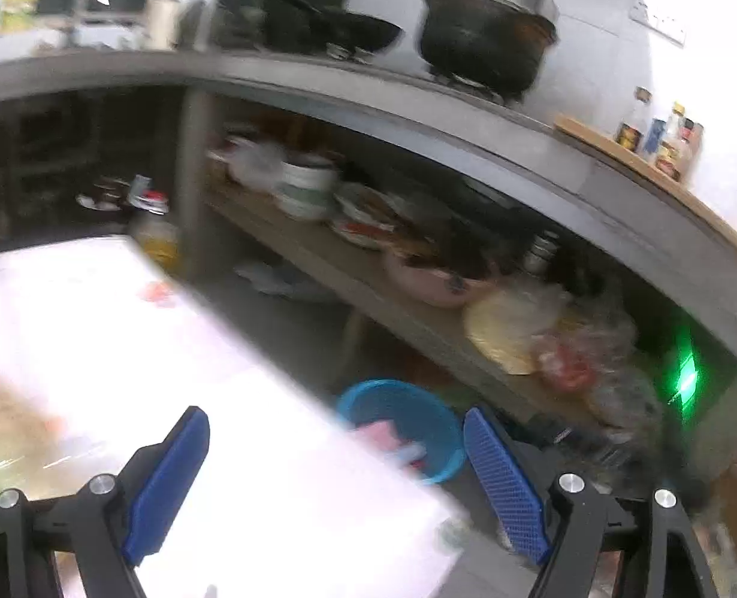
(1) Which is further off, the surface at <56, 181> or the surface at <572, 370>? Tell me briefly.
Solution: The surface at <56, 181>, by depth.
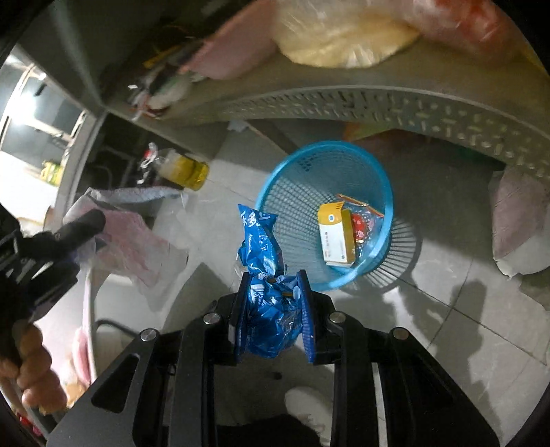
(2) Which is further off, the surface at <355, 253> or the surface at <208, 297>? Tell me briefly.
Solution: The surface at <208, 297>, by depth.
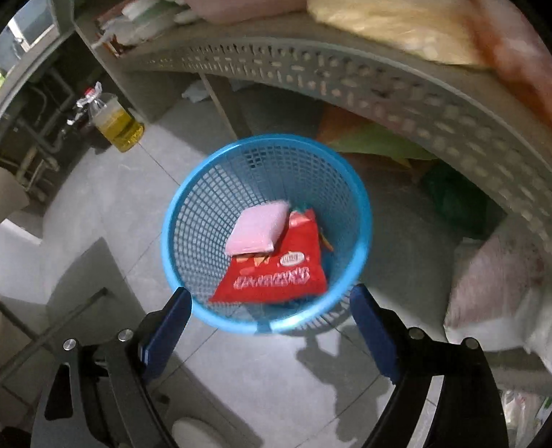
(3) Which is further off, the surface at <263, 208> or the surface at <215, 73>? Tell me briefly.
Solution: The surface at <263, 208>, by depth.
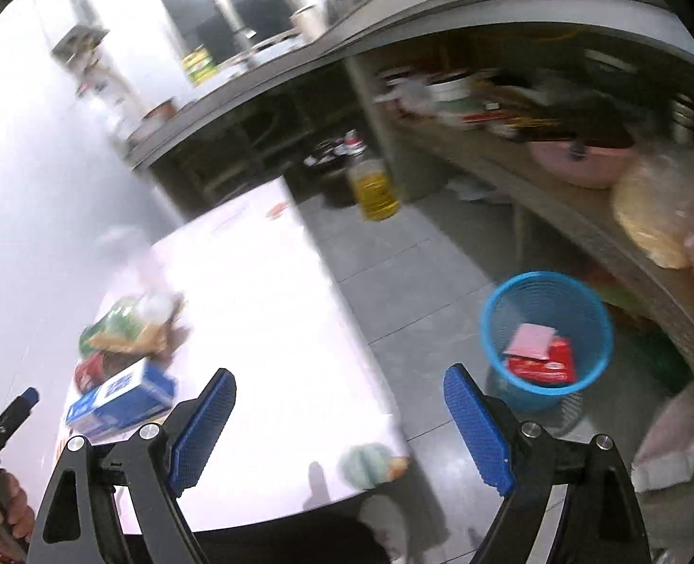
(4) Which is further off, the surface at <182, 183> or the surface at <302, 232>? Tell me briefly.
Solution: The surface at <182, 183>, by depth.
